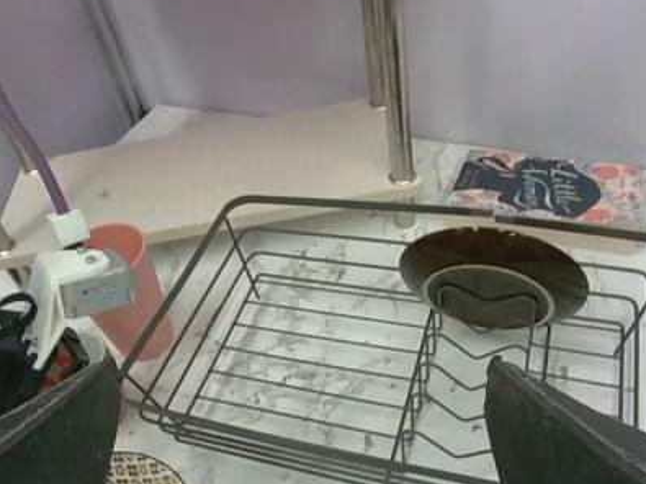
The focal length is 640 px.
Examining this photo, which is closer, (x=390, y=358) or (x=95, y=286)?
(x=95, y=286)

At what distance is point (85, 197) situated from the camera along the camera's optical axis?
774 millimetres

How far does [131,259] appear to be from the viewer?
0.63 metres

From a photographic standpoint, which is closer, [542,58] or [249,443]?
[249,443]

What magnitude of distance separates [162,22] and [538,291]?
27.14 inches

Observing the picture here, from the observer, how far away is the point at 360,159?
749 millimetres

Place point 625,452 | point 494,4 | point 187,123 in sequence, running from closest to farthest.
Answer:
point 625,452, point 494,4, point 187,123

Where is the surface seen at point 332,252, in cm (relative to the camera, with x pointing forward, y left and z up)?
(73.4, -1.1, -1.3)

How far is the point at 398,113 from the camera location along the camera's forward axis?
0.65 metres

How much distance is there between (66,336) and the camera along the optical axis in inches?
14.52

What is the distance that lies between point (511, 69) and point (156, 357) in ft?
1.69

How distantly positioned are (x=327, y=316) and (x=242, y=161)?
235 millimetres

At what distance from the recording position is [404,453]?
0.54 m

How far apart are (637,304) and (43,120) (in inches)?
31.81

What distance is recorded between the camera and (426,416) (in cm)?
56.1

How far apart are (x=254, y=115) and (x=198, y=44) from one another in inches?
5.02

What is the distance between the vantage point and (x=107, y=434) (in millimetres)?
137

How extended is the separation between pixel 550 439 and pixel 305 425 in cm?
48.4

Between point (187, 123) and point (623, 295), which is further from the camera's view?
point (187, 123)

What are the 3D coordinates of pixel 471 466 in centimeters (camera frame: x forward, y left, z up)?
(51.9, -12.3, -18.6)

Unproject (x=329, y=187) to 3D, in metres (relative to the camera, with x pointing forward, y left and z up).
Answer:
(0.717, -0.007, 0.060)

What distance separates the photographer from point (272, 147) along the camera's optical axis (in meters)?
0.79

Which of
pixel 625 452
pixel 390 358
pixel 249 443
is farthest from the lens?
pixel 390 358
